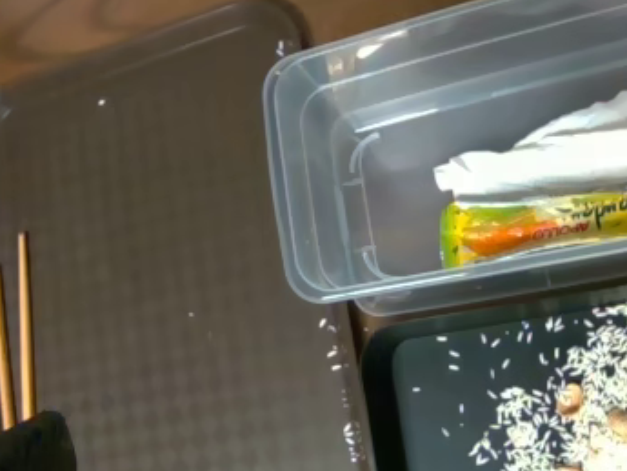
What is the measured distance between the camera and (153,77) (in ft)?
1.540

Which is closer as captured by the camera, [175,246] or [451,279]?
[451,279]

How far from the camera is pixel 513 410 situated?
0.341 meters

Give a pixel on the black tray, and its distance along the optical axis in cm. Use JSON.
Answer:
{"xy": [415, 453], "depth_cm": 35.6}

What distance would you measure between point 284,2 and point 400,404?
29.8cm

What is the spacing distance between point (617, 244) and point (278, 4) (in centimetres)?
29.2

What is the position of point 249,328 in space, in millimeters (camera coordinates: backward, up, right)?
(-407, -64, -42)

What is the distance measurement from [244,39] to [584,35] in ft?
0.786

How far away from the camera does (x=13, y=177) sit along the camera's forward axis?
0.498m

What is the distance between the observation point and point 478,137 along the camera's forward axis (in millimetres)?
375

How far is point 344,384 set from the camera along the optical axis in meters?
0.377

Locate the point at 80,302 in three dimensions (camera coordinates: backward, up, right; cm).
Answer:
(-45.6, -5.1, -17.4)

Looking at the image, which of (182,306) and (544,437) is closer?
(544,437)

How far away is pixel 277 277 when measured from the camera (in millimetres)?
406

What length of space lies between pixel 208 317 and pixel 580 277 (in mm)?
247

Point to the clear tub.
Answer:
[324,162]

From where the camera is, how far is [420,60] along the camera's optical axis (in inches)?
13.17

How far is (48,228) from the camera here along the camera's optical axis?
478mm
